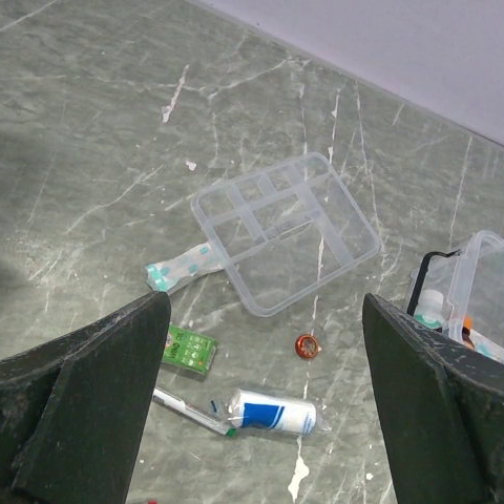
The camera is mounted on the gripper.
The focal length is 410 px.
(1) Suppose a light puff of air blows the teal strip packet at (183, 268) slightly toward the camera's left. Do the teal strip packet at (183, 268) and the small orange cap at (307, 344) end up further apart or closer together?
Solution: Further apart.
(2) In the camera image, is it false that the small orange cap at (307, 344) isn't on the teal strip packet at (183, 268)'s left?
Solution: No.
